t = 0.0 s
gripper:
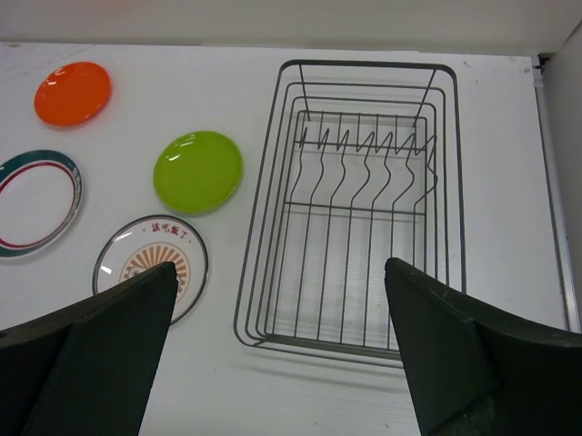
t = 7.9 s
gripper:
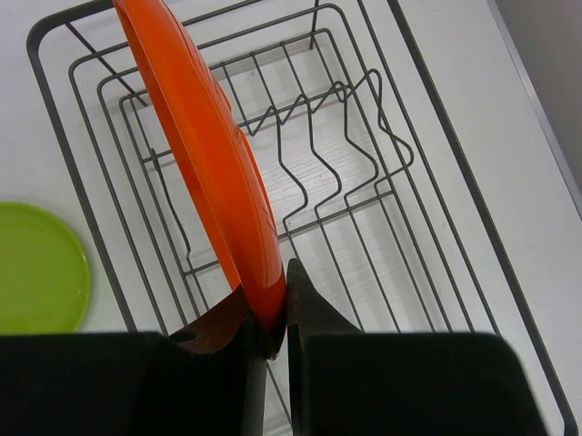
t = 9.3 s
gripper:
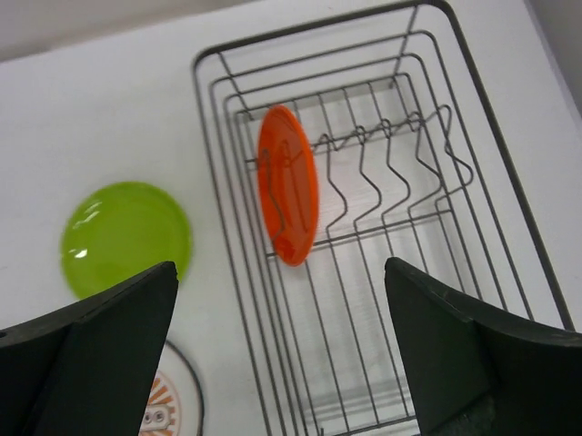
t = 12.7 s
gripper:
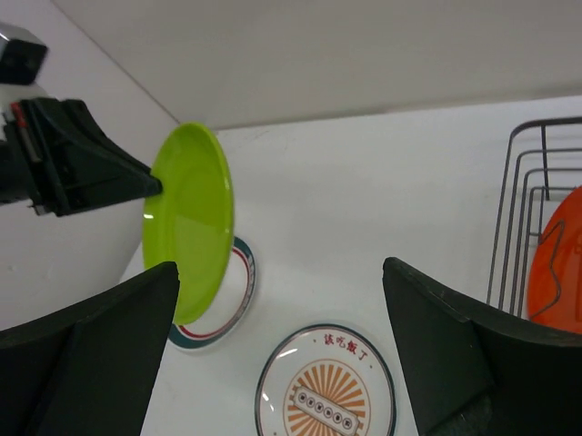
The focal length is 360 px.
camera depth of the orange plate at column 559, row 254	33 cm
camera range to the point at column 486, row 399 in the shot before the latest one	7 cm
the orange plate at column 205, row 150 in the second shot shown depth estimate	8 cm
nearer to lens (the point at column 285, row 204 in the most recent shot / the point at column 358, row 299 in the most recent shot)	the point at column 358, row 299 in the most recent shot
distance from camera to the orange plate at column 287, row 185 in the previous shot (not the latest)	32 cm
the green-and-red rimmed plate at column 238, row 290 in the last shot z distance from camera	57 cm
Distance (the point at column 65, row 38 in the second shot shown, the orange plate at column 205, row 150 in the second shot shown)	37 cm
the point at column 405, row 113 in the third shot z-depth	43 cm
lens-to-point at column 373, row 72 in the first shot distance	65 cm
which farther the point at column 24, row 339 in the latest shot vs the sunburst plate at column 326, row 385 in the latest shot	the sunburst plate at column 326, row 385 in the latest shot
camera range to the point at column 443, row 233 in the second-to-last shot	40 cm
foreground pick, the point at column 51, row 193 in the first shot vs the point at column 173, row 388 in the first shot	the point at column 173, row 388 in the first shot
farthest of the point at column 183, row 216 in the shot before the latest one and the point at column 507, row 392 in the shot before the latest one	the point at column 183, row 216 in the shot before the latest one
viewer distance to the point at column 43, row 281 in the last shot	68 cm
